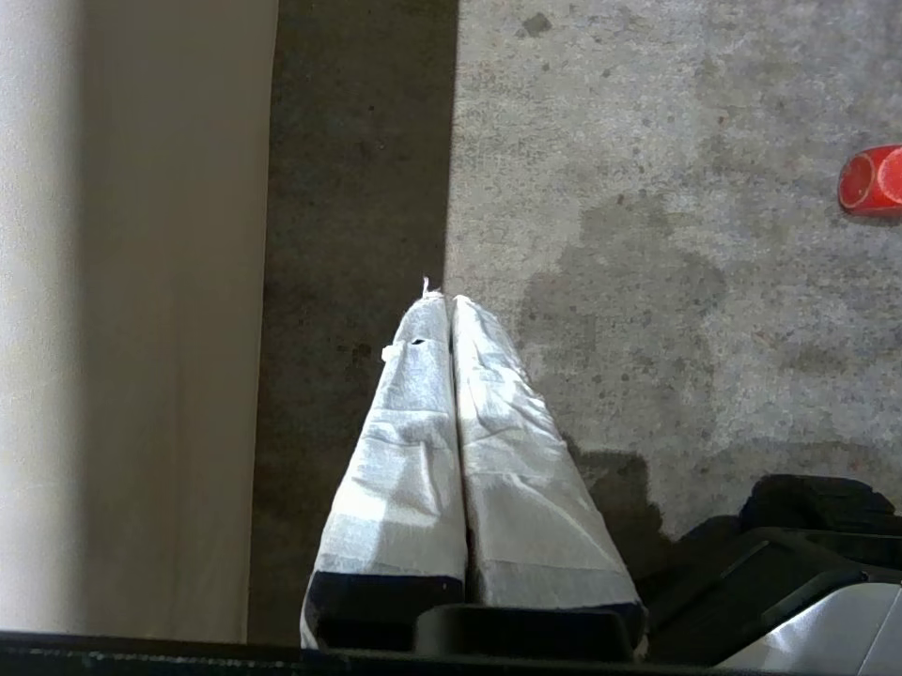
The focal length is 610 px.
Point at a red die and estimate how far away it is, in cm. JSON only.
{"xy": [890, 178], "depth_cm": 49.0}
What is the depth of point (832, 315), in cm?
54.8
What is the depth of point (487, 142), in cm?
54.9
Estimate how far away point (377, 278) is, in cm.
56.0
